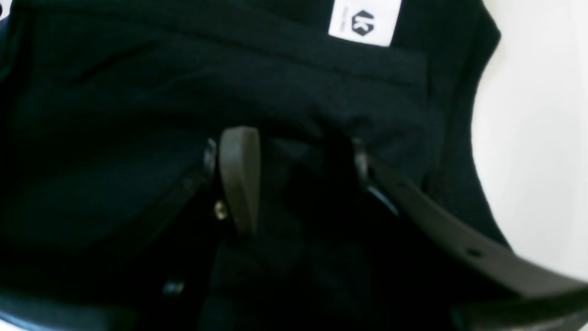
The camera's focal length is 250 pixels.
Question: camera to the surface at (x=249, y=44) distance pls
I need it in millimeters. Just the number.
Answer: 114

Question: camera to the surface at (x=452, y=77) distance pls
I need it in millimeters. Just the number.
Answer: 119

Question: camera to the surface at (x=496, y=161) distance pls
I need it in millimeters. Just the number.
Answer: 126

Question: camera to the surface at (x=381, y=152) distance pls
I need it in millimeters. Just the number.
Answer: 113

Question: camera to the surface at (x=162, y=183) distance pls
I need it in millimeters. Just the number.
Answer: 111

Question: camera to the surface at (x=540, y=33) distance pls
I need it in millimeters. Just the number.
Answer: 139

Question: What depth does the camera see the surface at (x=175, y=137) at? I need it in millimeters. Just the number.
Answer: 115

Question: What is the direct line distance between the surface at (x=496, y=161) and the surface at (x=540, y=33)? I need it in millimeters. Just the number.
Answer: 83

